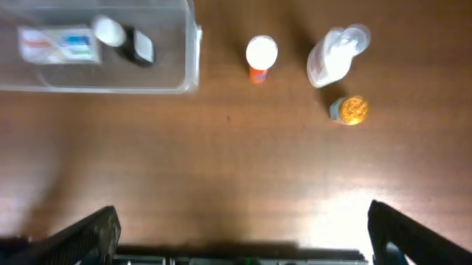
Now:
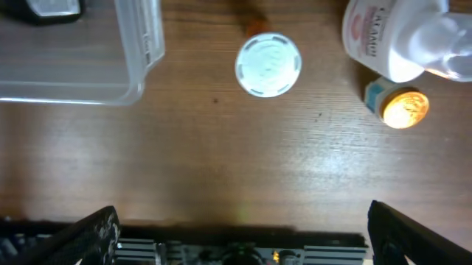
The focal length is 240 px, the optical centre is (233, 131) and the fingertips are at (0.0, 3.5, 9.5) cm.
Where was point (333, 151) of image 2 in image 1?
[317, 158]
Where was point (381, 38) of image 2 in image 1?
[321, 51]
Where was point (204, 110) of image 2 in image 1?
[220, 125]
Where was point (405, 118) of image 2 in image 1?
[356, 115]
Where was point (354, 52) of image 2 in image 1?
[314, 79]
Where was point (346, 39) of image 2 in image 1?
[310, 73]
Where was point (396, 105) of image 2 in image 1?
[347, 106]
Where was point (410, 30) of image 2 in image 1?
[331, 43]
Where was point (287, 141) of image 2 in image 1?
[281, 151]
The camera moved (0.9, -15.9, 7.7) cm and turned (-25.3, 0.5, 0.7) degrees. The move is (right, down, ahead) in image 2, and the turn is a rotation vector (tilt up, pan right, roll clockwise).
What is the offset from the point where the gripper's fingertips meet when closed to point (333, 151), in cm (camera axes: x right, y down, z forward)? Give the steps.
Match in image 1: (317, 158)
Lens distortion: small
With the camera's turn undone = (317, 158) rotated by (25.3, -0.5, -0.7) degrees = (319, 48)
Parallax in y = 48 - 151 = -103 px
Pixels from centre = 48 - 131 = -83 px
Depth = (focal length * move down - pixels from centre * move ahead) / parallax = (240 * (-15.9) - (-83) * 7.7) / (-103) = (-3816 - (-639.1)) / (-103) = -3176.9 / (-103) = 30.8 cm
Right of the camera = (x - centre x) * depth / focal length = (333 - 233) * 30.8 / 240 = 12.8 cm
Down from the camera = (y - centre y) * depth / focal length = (151 - 131) * 30.8 / 240 = 2.6 cm
From the fingertips = (right, down, depth) - fingertips = (12.8, 2.6, 30.8) - (0.0, 3.5, 9.5) = (12.8, -0.9, 21.3) cm
Between the fingers? no
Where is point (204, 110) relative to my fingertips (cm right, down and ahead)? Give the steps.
Match in image 1: (220, 125)
Lens distortion: small
With the camera's turn undone = (220, 125) rotated by (25.3, -0.5, -0.7) degrees = (215, 10)
Parallax in y = 10 - 110 = -100 px
Pixels from centre = 10 - 131 = -121 px
Depth = (focal length * move down - pixels from centre * move ahead) / parallax = (240 * (-15.9) - (-121) * 7.7) / (-100) = (-3816 - (-931.7)) / (-100) = -2884.3 / (-100) = 28.8 cm
Right of the camera = (x - centre x) * depth / focal length = (204 - 233) * 28.8 / 240 = -3.5 cm
Down from the camera = (y - centre y) * depth / focal length = (110 - 131) * 28.8 / 240 = -2.5 cm
From the fingertips = (right, down, depth) - fingertips = (-3.5, -2.5, 28.8) - (0.0, 3.5, 9.5) = (-3.5, -6.0, 19.3) cm
Between the fingers? no
